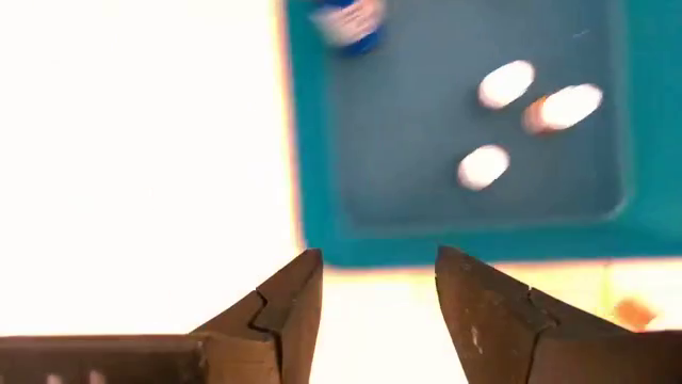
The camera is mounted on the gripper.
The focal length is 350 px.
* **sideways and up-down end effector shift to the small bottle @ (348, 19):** 0.008 metres to the left and 0.079 metres up.
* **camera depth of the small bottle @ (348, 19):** 0.169 metres.
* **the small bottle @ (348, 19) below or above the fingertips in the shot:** Above.
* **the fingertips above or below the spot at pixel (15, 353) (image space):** Above.
